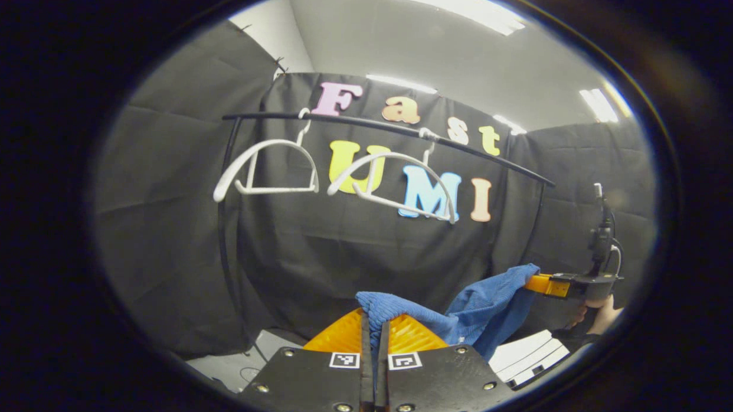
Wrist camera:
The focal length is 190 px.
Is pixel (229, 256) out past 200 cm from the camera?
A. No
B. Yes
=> A. No
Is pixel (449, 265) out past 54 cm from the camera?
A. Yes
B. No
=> A. Yes
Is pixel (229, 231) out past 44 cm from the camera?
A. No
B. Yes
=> B. Yes
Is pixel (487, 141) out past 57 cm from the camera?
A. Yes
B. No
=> A. Yes
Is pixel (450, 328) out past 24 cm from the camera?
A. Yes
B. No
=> B. No
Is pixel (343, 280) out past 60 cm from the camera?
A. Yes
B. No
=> A. Yes
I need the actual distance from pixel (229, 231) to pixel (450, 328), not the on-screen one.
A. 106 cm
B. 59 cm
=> A. 106 cm
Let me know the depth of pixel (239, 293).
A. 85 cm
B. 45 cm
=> A. 85 cm
